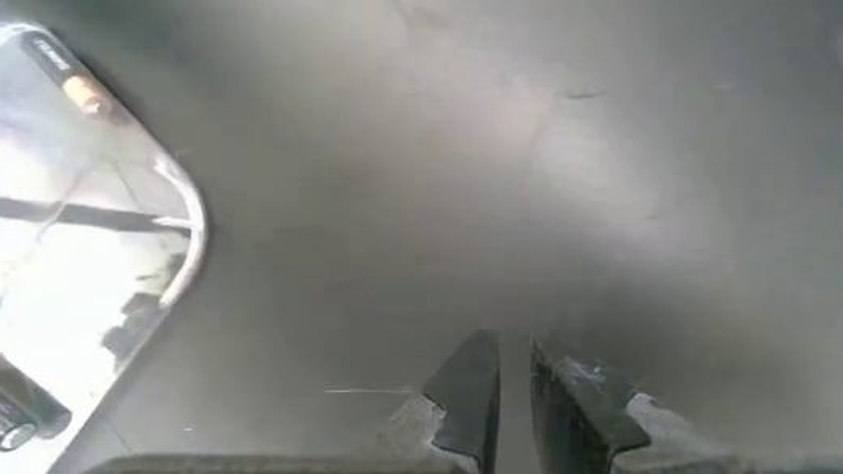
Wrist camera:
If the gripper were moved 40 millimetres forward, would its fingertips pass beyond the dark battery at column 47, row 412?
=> no
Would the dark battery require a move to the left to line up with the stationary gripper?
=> no
